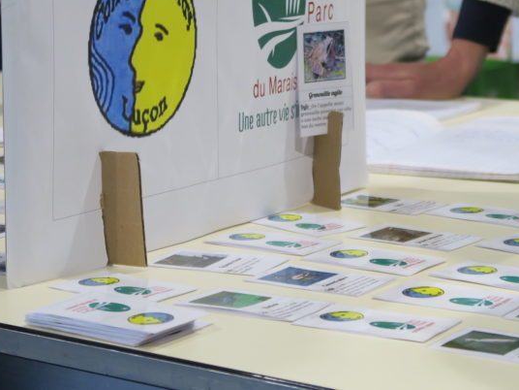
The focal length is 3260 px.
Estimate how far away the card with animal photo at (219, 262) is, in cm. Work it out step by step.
Endpoints: (151, 265), (286, 260)
True size ≈ 9.0 cm
Size in pixels = √((286 - 151)² + (265 - 260)²) = 135 px
Distance from the camera = focal length × true size / size in pixels = 3260 × 9.0 / 135 = 217.3 cm
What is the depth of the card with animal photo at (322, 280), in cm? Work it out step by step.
Endpoints: (255, 280), (390, 279)
True size ≈ 8.8 cm
Size in pixels = √((390 - 255)² + (280 - 279)²) = 135 px
Distance from the camera = focal length × true size / size in pixels = 3260 × 8.8 / 135 = 212.5 cm
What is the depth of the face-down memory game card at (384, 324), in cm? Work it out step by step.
Endpoints: (293, 322), (456, 322)
True size ≈ 10.2 cm
Size in pixels = 456 - 293 = 163 px
Distance from the camera = focal length × true size / size in pixels = 3260 × 10.2 / 163 = 204.0 cm
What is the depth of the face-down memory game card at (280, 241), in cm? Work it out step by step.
Endpoints: (207, 240), (337, 243)
True size ≈ 8.9 cm
Size in pixels = √((337 - 207)² + (243 - 240)²) = 130 px
Distance from the camera = focal length × true size / size in pixels = 3260 × 8.9 / 130 = 223.2 cm
